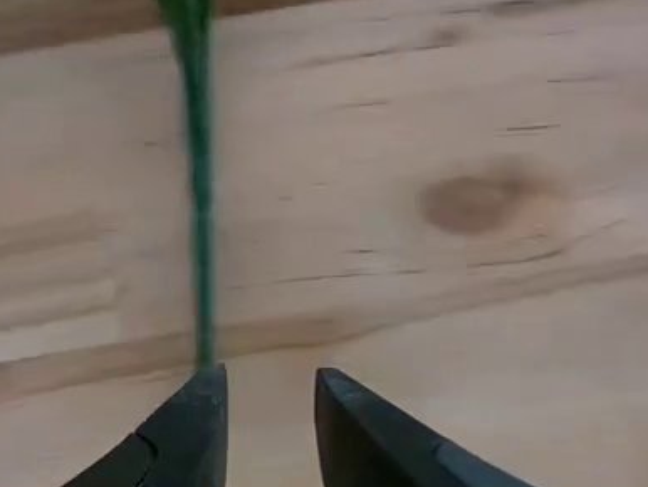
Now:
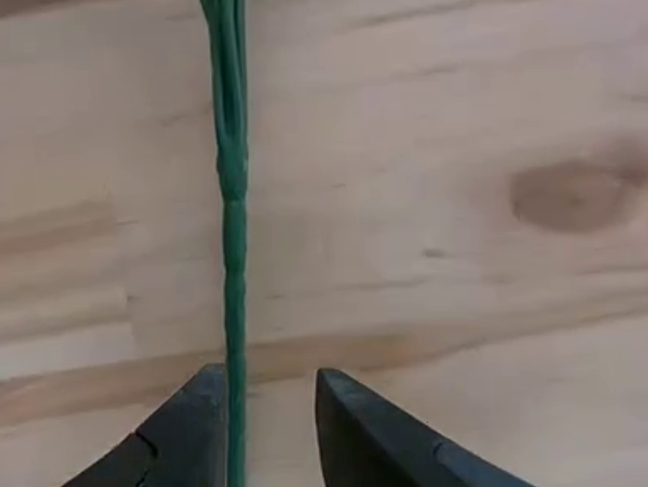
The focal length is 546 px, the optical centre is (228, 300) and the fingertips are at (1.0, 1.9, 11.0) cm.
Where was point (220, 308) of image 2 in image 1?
[191, 298]
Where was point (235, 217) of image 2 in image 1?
[205, 222]
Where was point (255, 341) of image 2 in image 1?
[220, 325]
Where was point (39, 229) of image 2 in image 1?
[36, 234]
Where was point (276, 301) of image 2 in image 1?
[236, 291]
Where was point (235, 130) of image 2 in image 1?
[203, 149]
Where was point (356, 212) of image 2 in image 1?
[300, 219]
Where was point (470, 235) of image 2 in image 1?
[390, 236]
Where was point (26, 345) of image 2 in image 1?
[28, 331]
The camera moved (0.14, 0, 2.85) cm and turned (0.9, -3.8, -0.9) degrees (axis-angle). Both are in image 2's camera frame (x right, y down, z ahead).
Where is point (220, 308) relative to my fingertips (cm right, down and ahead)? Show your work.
Same point in image 1: (191, 298)
Lens distortion: small
With the camera's turn undone = (191, 298) rotated by (-0.9, 3.8, 0.9) degrees = (227, 306)
Disparity in x = 227 - 220 = 7 px, too small to triangulate
Depth ≈ 12.7 cm
Right of the camera = (x - centre x) * depth / focal length = (220 - 228) * 12.7 / 546 = -0.2 cm
Down from the camera = (y - centre y) * depth / focal length = (308 - 300) * 12.7 / 546 = 0.2 cm
Offset = (right, down, depth) - fingertips = (-0.2, 0.2, 12.7) - (1.0, 1.9, 11.0) = (-1.2, -1.7, 1.7) cm
Is that point where the fingertips would close? no
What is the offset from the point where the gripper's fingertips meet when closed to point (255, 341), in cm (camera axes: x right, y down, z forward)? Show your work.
Same point in image 1: (220, 325)
Lens distortion: small
With the camera's turn undone = (220, 325) rotated by (-0.9, 3.8, 0.9) degrees = (256, 334)
Disparity in y = 334 - 341 = -7 px, too small to triangulate
Depth ≈ 12.7 cm
Right of the camera = (x - centre x) * depth / focal length = (255 - 228) * 12.7 / 546 = 0.6 cm
Down from the camera = (y - centre y) * depth / focal length = (341 - 300) * 12.7 / 546 = 1.0 cm
Offset = (right, down, depth) - fingertips = (0.6, 1.0, 12.7) - (1.0, 1.9, 11.0) = (-0.4, -0.9, 1.7) cm
Is that point where the fingertips would close? no
